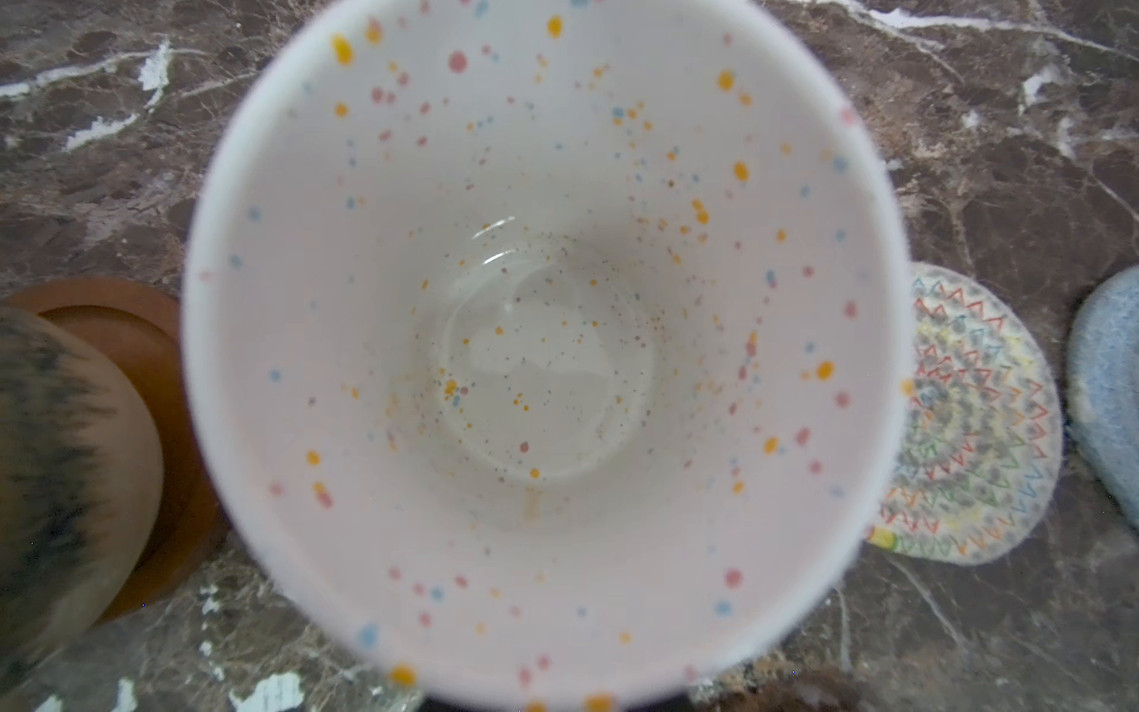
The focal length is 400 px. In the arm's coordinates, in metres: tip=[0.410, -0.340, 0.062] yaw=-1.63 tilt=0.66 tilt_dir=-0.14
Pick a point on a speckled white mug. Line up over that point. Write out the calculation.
Speckled white mug: at (547, 305)
Going straight down, the gripper lands at: (542, 536)
Offset right in the picture ≈ 0.001 m
Offset up in the picture ≈ 0.073 m
Picture right, in the arm's axes = (cos(yaw), sin(yaw)) = (cos(-1.63), sin(-1.63)) = (-0.059, -0.998)
Picture up, in the arm's axes = (-sin(yaw), cos(yaw)) = (0.998, -0.059)
Move = offset right × picture right + offset up × picture up = 0.001 × (-0.059, -0.998) + 0.073 × (0.998, -0.059) = (0.073, -0.005) m
New position = tip + move = (0.410, -0.340) + (0.073, -0.005) = (0.483, -0.345) m
Distance to move = √(0.073² + (-0.005)²) = 0.073 m
Lined up before the move (within 0.02 m)? 0.073 ≥ 0.02, so no
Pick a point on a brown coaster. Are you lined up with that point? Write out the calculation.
Brown coaster: at (120, 315)
Going straight down, the gripper lands at: (542, 536)
Offset right in the picture ≈ -0.144 m
Offset up in the picture ≈ 0.072 m
Picture right, in the arm's axes = (cos(yaw), sin(yaw)) = (cos(-1.63), sin(-1.63)) = (-0.059, -0.998)
Picture up, in the arm's axes = (-sin(yaw), cos(yaw)) = (0.998, -0.059)
Move = offset right × picture right + offset up × picture up = -0.144 × (-0.059, -0.998) + 0.072 × (0.998, -0.059) = (0.080, 0.139) m
New position = tip + move = (0.410, -0.340) + (0.080, 0.139) = (0.490, -0.201) m
Distance to move = √(0.080² + 0.139²) = 0.160 m
Lined up (within 0.02 m)? 0.160 ≥ 0.02, so no
